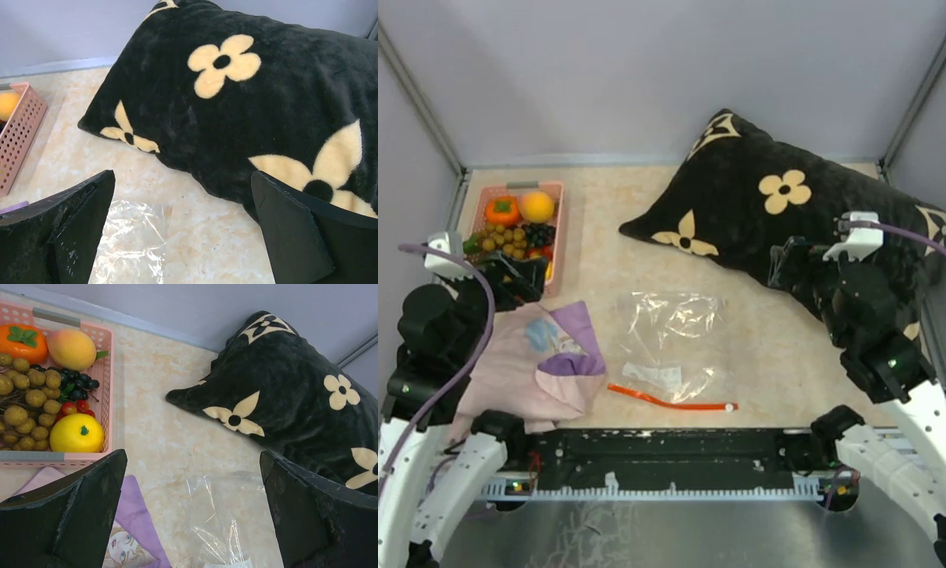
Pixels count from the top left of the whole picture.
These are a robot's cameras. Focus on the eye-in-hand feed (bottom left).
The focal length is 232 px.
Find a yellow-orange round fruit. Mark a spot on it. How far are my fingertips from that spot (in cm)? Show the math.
Where the fingertips would meet: at (193, 456), depth: about 14.9 cm
Yellow-orange round fruit: at (71, 348), depth: about 42.5 cm
Ahead = object depth - fingertip depth = 42.5 - 14.9 = 27.6 cm
Right of the fingertips: about -22.6 cm
Down from the fingertips: about -16.4 cm
Distance = sqrt(ahead^2 + right^2 + down^2) = sqrt(27.6^2 + (-22.6)^2 + (-16.4)^2) = 39.3 cm
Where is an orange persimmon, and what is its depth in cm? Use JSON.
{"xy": [22, 340], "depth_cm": 40.8}
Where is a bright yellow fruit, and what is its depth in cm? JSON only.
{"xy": [77, 433], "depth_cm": 34.9}
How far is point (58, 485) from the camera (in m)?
0.09
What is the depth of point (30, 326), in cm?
43.6
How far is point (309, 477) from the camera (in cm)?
9.8
